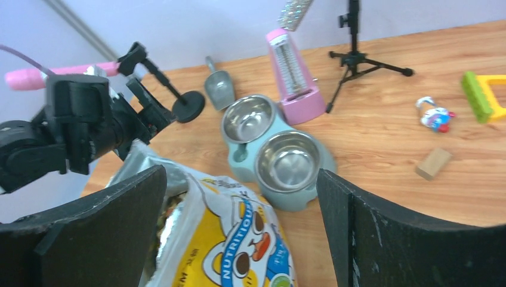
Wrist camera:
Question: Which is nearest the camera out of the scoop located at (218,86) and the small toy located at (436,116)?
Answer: It looks like the small toy is nearer.

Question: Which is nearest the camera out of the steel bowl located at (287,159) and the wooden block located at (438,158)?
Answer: It looks like the wooden block is nearer.

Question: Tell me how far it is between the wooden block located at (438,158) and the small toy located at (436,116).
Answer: approx 7.6 cm

